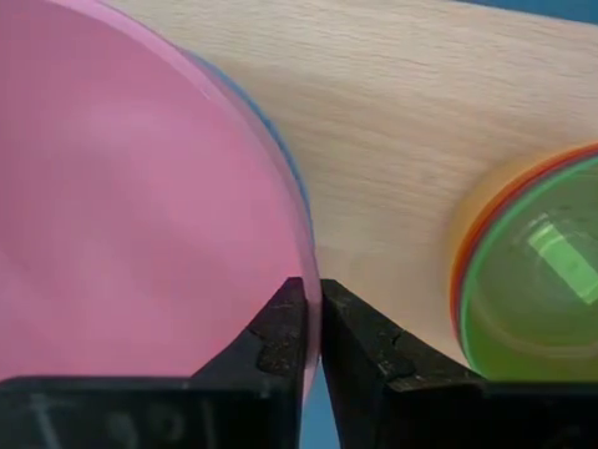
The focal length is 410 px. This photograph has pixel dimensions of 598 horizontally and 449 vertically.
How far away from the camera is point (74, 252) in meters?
0.145

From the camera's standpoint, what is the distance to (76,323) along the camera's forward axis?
0.145 metres

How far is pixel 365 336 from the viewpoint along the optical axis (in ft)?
0.236

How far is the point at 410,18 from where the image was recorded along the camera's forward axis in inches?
7.25

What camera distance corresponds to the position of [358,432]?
68mm

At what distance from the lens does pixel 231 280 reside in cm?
13.7

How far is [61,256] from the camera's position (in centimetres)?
14.5

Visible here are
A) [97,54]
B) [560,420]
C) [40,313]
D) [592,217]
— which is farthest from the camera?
[592,217]

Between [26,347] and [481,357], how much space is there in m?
0.188

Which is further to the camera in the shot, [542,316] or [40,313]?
[542,316]

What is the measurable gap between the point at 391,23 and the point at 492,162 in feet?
0.268

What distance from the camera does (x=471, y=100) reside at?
19.3 centimetres

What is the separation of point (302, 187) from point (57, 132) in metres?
0.115

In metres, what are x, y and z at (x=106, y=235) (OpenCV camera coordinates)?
(-0.072, 0.004, 0.145)

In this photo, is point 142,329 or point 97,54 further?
point 142,329

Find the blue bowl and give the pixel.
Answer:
(273, 131)

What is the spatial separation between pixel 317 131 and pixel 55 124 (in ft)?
0.388

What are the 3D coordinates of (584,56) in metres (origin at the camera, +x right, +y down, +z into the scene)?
(0.125, -0.073, 0.183)
